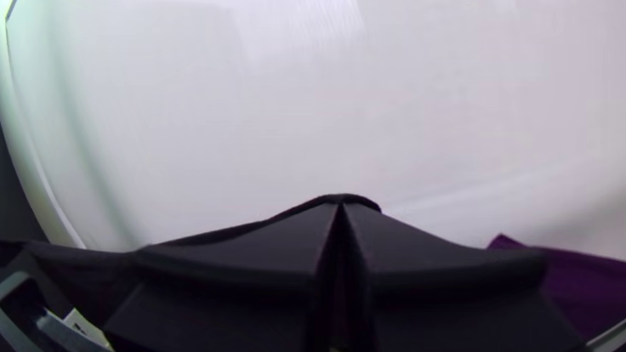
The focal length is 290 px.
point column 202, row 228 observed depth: 58.6 centimetres
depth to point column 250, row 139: 45.7 centimetres
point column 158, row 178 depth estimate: 56.1 centimetres
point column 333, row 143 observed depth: 42.5 centimetres
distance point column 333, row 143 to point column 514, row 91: 28.0 centimetres
